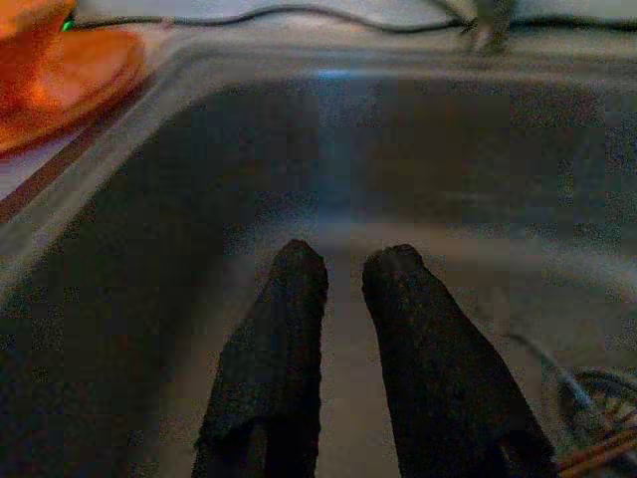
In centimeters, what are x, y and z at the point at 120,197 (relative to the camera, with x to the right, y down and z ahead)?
(-11.5, -2.0, 23.0)

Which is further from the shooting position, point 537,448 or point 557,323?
point 557,323

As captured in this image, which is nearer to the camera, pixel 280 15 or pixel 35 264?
pixel 35 264

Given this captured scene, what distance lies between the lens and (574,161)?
1.104 feet

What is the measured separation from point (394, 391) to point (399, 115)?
29.6 cm

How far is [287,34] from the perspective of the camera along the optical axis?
1.195ft

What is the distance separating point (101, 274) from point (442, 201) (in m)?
0.296

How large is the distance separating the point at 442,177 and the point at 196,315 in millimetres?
248

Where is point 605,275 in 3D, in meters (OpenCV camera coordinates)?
(0.269, 0.040, 0.372)

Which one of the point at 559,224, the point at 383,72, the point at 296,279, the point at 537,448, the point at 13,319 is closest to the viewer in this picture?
the point at 537,448

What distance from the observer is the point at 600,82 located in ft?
0.981

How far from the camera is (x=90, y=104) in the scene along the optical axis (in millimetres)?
252

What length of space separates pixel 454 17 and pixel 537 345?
11.69 inches

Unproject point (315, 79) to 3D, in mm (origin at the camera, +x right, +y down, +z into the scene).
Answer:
(-4, -124, 321)

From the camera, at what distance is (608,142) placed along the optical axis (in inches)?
12.58

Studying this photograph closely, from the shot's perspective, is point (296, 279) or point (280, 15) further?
point (280, 15)

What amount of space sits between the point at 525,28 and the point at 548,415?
0.329 m

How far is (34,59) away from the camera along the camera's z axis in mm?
233

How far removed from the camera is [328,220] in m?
0.405

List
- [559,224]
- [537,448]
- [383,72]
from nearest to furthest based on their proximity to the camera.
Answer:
[537,448] < [383,72] < [559,224]

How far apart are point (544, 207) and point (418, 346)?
0.362 metres

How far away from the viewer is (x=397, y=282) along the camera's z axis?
0.275 ft

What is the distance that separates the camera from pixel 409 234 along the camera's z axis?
40.2cm
